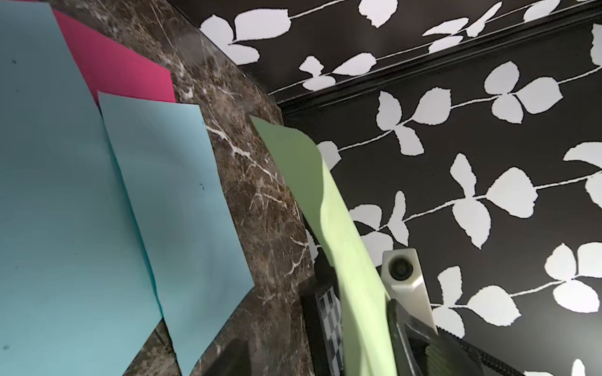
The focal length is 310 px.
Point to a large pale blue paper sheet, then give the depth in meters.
(17, 192), 0.181 m
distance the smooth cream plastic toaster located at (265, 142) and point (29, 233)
I can't spot any smooth cream plastic toaster.
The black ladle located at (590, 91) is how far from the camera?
I can't spot any black ladle.
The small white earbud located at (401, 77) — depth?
This photo doesn't show any small white earbud.
